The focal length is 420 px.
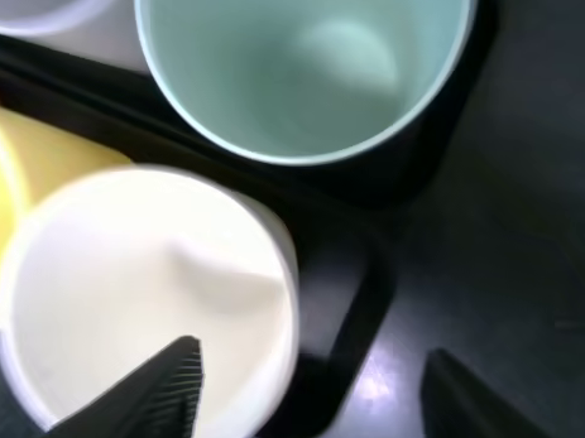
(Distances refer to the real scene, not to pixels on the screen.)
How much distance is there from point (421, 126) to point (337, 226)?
5.2 centimetres

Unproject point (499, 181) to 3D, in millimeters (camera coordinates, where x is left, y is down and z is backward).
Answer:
(-81, -15, -158)

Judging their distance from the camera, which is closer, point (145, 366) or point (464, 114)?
point (145, 366)

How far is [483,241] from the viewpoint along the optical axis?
160mm

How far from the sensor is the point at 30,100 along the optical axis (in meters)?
0.195

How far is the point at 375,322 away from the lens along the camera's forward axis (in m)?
0.169

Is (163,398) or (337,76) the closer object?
(163,398)

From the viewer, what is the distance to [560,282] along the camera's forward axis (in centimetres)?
15.6

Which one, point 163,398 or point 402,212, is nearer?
point 163,398

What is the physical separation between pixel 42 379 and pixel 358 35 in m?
0.151

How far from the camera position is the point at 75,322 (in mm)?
112

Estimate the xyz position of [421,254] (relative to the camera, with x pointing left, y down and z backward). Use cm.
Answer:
(-5.2, 1.4, -16.5)

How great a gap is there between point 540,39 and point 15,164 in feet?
0.581

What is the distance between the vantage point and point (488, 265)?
6.32 inches

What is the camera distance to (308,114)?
6.54 inches

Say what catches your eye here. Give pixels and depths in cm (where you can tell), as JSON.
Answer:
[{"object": "pale green cup", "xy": [306, 66], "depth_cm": 16.5}, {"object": "white cup", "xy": [135, 304]}]

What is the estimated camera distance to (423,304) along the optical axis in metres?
0.166
